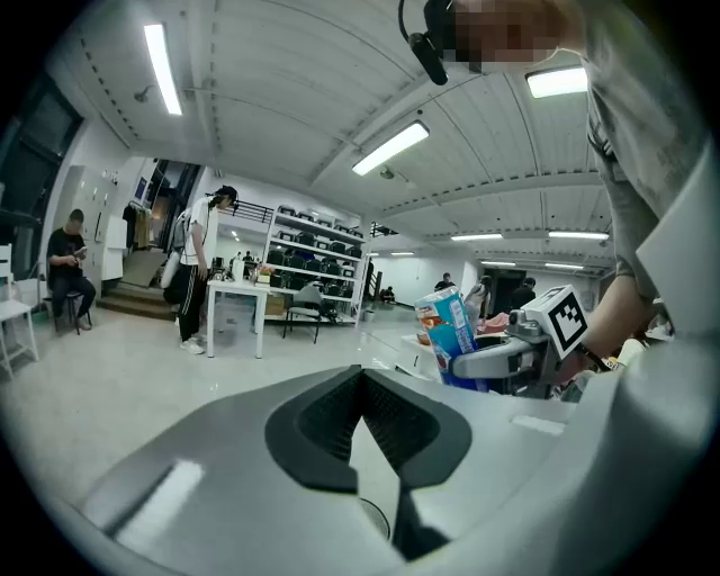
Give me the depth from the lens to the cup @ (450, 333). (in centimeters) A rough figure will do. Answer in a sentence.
Measured from the camera, the cup @ (450, 333) is 18 centimeters away.
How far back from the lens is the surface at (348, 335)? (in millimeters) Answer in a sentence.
The surface at (348, 335) lies at roughly 3055 millimeters from the camera.
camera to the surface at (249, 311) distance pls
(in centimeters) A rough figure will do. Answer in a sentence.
Along the camera's viewing axis, the surface at (249, 311) is 230 centimeters out.
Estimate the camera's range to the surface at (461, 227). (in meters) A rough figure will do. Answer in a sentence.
The distance between the lens and the surface at (461, 227) is 4.19 meters.
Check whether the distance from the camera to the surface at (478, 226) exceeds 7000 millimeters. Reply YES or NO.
NO
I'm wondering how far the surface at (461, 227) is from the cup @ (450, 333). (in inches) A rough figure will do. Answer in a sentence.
Measured point to point, the cup @ (450, 333) and the surface at (461, 227) are 202 inches apart.
